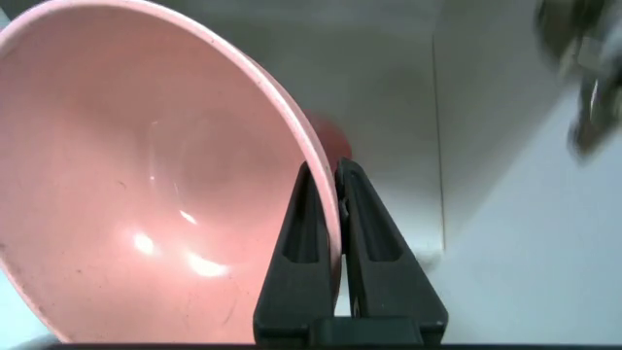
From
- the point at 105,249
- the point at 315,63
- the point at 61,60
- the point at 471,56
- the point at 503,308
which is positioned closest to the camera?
the point at 61,60

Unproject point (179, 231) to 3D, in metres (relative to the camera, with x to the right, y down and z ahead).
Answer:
(-0.070, 0.031, 0.165)

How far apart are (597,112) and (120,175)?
0.224 meters

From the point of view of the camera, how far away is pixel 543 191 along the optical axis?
6.71 inches

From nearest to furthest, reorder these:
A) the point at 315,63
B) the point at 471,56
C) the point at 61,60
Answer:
the point at 61,60, the point at 471,56, the point at 315,63

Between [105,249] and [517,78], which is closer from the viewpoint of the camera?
[105,249]

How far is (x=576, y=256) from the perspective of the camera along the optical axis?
0.484 ft

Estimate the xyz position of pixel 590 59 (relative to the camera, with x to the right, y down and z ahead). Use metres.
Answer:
(0.126, -0.051, 0.140)

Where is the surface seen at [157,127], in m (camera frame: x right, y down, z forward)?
(-0.075, -0.022, 0.152)

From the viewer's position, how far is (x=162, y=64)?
0.414ft

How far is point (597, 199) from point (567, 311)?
2.30 inches

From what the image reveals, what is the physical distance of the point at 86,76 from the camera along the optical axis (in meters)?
0.127

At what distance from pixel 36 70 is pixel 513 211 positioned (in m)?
0.256

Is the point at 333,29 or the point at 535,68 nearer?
the point at 535,68

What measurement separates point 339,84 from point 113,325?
0.421 meters

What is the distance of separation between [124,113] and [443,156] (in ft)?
1.114

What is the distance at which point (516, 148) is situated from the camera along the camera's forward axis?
0.205 metres

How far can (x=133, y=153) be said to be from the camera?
15.4cm

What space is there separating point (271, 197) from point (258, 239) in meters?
0.024

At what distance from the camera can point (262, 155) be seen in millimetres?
144

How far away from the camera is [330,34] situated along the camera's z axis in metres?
0.565

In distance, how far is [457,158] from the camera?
32.5 centimetres
